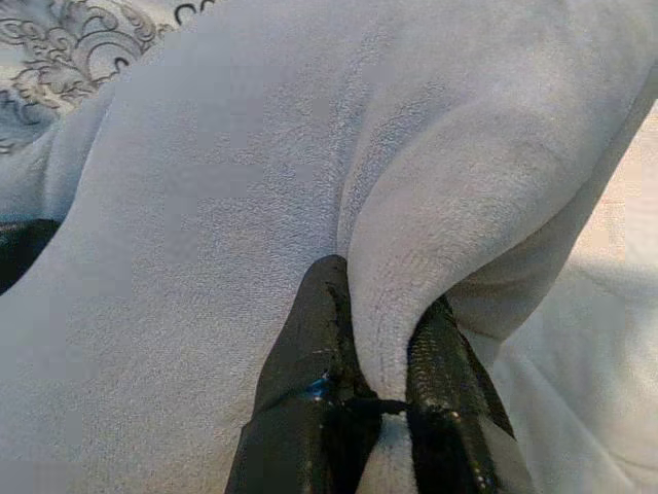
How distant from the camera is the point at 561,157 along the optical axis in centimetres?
8.0

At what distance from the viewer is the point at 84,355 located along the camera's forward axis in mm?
104

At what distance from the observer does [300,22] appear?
11.8 centimetres

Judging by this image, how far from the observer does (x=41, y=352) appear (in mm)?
105

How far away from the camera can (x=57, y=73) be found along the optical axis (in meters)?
0.33

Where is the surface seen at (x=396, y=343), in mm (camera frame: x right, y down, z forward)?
(10, 15, 63)

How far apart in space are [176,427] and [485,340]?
86 mm

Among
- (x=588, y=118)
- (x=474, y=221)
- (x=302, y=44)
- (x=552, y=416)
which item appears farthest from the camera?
(x=552, y=416)

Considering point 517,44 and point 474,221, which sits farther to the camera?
point 517,44

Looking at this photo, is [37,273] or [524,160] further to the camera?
[37,273]

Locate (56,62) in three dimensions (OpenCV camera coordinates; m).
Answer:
(-0.221, -0.150, 0.338)

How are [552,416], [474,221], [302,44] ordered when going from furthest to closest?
[552,416] > [302,44] > [474,221]

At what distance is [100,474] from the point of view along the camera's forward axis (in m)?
0.09

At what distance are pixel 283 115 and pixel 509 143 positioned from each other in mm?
61

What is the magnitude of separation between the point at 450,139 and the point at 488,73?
23 millimetres

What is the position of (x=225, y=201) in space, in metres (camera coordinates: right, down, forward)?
(-0.028, -0.012, 0.113)

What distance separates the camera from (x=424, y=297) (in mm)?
65

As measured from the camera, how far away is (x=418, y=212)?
0.07 meters

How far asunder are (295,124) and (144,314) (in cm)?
6.3

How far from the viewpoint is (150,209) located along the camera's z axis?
4.63 inches

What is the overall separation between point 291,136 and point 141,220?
0.159ft

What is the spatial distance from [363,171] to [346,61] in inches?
1.37

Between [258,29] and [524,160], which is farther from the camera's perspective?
[258,29]
